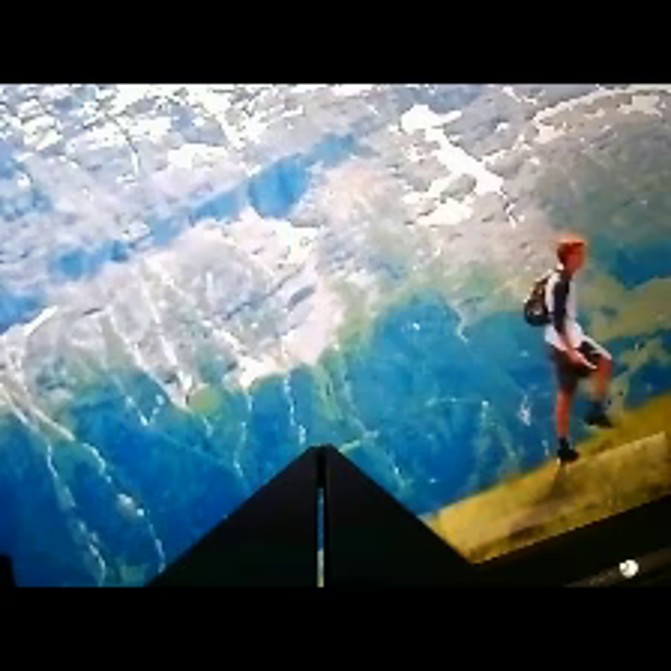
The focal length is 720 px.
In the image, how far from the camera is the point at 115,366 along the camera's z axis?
0.419 m

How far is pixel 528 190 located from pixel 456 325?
3.70 inches

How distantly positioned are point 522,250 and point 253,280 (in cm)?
16.5

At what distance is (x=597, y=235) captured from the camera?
44.2 centimetres

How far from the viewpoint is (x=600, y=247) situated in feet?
1.452

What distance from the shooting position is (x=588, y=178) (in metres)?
0.441

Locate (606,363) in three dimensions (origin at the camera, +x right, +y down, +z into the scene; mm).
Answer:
(182, 10, 446)

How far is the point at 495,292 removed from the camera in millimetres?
437

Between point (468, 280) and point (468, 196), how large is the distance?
5.1 cm

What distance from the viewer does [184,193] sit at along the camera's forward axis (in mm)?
420

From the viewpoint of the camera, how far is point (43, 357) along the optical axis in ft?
1.368

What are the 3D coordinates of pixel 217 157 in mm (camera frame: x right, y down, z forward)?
(-56, -111, 421)

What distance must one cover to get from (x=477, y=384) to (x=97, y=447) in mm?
229

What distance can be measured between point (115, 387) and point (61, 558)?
4.12 inches

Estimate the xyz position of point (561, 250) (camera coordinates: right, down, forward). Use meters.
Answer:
(0.152, -0.059, 0.440)

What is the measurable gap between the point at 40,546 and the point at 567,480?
319 mm

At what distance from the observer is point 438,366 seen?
0.435 m

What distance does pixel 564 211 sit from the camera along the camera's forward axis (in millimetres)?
440
